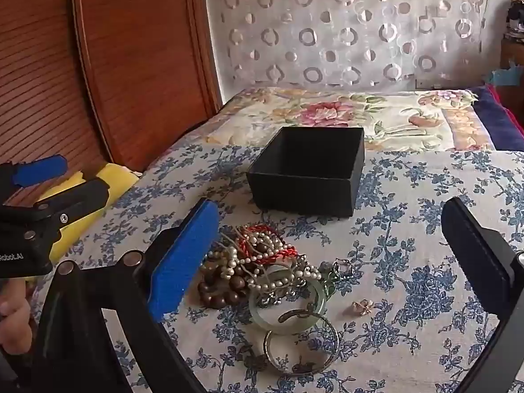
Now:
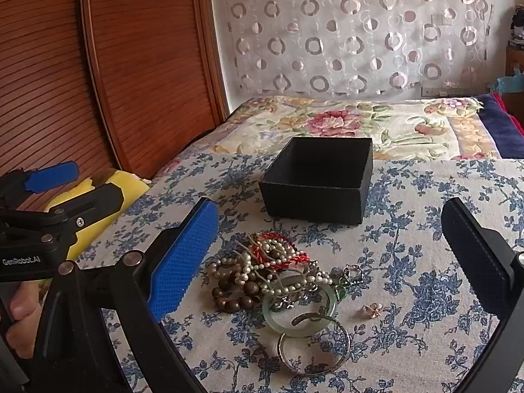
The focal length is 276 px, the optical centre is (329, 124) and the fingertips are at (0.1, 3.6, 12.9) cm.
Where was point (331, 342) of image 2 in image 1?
[320, 340]
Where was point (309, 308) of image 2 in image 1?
[296, 304]
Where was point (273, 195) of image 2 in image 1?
[261, 186]
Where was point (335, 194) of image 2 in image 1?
[325, 185]
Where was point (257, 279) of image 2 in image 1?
[243, 274]
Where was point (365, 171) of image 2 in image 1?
[356, 162]
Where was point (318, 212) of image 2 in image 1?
[307, 204]
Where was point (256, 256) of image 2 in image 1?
[242, 250]
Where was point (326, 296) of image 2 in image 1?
[314, 292]
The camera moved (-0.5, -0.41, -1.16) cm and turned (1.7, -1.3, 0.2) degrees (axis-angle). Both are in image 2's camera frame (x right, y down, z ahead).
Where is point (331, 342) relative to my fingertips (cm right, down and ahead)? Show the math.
Same point in image 1: (320, 340)
Lens distortion: too large to triangulate
Depth ~ 18.0 cm
Right of the camera ~ 0.2 cm
Down from the camera ~ 18.5 cm
From the fingertips = (right, down, depth) - fingertips = (0.2, 18.5, 18.0) - (0.1, 3.6, 12.9) = (0.1, 14.9, 5.1) cm
Between the fingers? no
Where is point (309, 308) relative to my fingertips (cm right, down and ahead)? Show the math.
Same point in image 1: (296, 304)
Lens distortion: too large to triangulate
Depth ~ 21.5 cm
Right of the camera ~ -1.9 cm
Down from the camera ~ 17.2 cm
From the fingertips = (right, down, depth) - fingertips = (-1.9, 17.2, 21.5) - (0.1, 3.6, 12.9) = (-2.0, 13.6, 8.6) cm
Between the fingers? no
